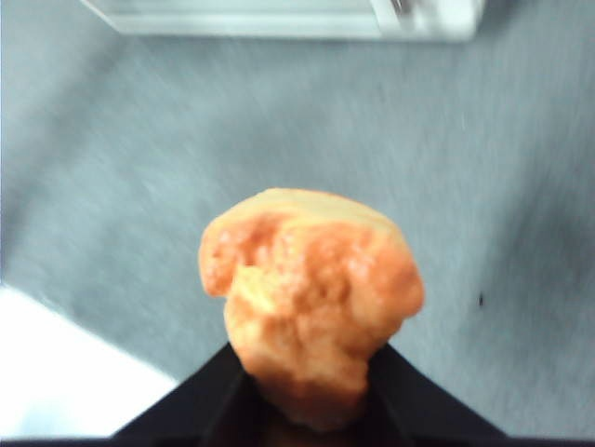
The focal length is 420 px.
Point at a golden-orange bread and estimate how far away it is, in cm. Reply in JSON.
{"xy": [311, 290], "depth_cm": 8.0}
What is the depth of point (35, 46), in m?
0.56
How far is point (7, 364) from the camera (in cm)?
41.4
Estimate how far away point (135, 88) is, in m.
0.44
